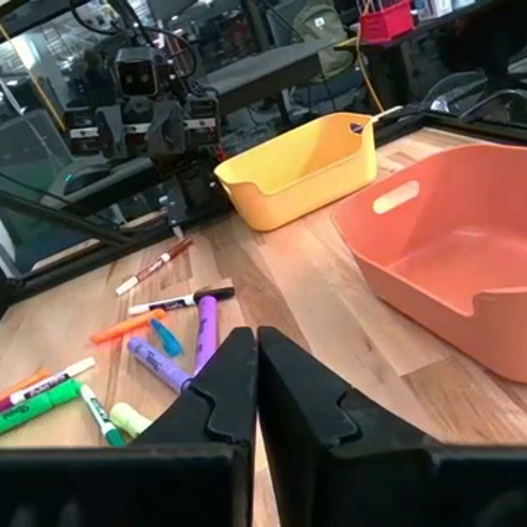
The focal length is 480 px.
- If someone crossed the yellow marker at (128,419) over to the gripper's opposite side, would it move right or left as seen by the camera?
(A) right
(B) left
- A
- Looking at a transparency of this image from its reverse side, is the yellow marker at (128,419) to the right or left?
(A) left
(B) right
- B
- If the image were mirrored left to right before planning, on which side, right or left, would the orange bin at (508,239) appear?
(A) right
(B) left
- B
